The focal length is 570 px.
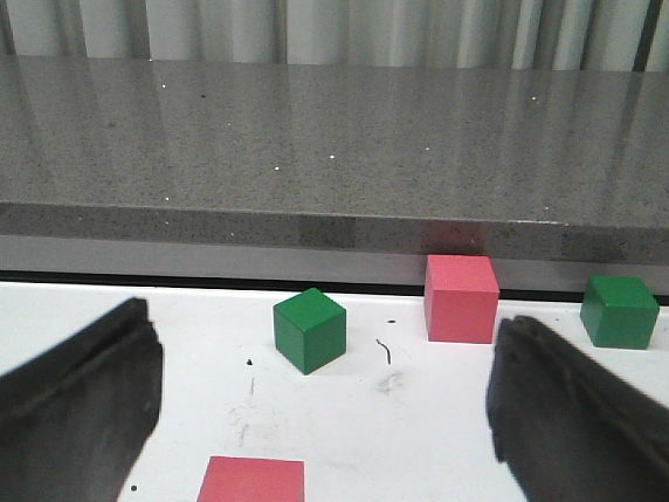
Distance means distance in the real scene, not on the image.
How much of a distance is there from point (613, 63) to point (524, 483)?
1.165 m

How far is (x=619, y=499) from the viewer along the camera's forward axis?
0.257 feet

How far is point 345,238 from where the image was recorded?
22.99 inches

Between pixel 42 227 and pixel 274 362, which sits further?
pixel 42 227

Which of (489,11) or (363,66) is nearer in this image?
(489,11)

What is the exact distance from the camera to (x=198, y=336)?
556mm

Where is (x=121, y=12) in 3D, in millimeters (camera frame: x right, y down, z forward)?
(-420, -469, 1112)

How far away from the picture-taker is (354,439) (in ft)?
1.489

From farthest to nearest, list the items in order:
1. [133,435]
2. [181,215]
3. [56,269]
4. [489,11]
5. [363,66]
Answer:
1. [363,66]
2. [489,11]
3. [56,269]
4. [181,215]
5. [133,435]

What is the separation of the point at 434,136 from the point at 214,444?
1.605 ft

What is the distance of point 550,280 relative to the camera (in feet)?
1.944

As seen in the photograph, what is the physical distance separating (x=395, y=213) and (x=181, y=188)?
0.762 ft

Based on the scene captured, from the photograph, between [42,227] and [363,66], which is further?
[363,66]

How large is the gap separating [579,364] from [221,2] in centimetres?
113.8

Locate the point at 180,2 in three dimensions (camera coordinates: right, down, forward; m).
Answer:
(-0.293, -0.472, 1.074)

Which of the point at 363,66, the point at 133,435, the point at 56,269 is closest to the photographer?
the point at 133,435

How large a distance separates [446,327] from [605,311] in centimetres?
14.2

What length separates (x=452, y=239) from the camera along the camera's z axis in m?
0.575

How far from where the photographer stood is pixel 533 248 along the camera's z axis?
574 millimetres

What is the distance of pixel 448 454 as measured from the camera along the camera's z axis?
44.2 cm

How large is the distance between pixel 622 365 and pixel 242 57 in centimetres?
88.3

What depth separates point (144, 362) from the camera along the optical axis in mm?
104

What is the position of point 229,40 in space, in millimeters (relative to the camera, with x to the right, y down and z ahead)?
(-207, -416, 1116)
